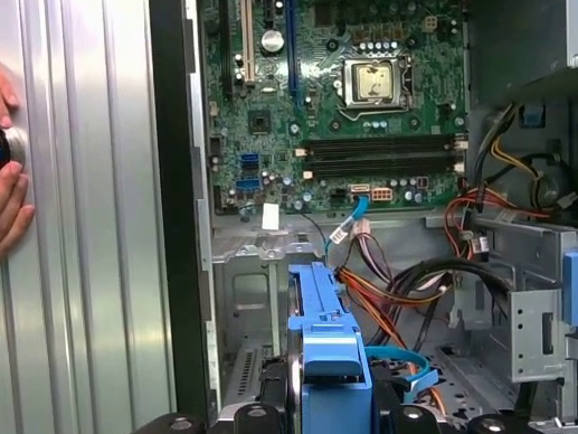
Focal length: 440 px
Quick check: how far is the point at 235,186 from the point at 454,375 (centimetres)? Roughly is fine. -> Looks like 26 cm.
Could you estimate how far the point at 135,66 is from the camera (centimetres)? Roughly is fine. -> Roughly 43 cm from the viewpoint.
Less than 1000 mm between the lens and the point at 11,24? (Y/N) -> Y
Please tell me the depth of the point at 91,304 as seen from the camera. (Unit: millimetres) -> Depth: 443 mm.
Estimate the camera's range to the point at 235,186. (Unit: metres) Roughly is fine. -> It's roughly 0.42 m from the lens.
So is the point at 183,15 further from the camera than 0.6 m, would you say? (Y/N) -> N
